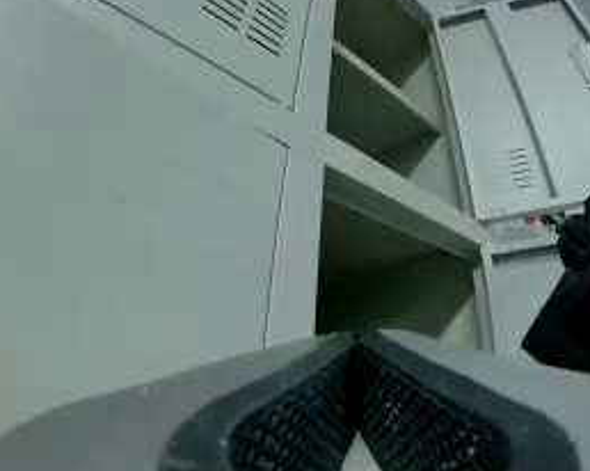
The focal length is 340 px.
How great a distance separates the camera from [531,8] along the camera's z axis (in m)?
0.441

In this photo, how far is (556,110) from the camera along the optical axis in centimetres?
37.2

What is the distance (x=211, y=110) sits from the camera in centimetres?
18.7

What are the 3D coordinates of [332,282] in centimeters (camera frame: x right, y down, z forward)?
(6.2, 7.9, 58.1)

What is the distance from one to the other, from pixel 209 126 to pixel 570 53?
553 mm

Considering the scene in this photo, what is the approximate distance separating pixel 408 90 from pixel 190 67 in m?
0.508

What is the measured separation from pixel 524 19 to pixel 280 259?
1.998ft

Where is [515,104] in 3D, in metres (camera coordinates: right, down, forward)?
(0.319, -0.183, 0.412)

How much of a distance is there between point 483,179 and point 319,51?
285mm

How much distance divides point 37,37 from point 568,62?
2.019 ft

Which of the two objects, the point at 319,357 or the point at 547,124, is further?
the point at 547,124

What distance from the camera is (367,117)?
495 millimetres

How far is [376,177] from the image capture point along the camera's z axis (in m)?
0.270

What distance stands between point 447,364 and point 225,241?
0.119 meters

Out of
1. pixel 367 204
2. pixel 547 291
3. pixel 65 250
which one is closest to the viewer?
pixel 65 250

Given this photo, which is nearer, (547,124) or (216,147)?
(216,147)

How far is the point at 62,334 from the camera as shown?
0.396ft

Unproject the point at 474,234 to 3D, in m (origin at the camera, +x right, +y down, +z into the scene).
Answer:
(0.199, 0.004, 0.357)

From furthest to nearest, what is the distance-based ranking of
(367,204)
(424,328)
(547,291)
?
(424,328)
(547,291)
(367,204)

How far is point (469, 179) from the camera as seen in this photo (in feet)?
1.357

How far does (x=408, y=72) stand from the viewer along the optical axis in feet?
1.925

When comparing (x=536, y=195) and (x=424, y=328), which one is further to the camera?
(x=424, y=328)

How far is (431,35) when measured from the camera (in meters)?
0.539
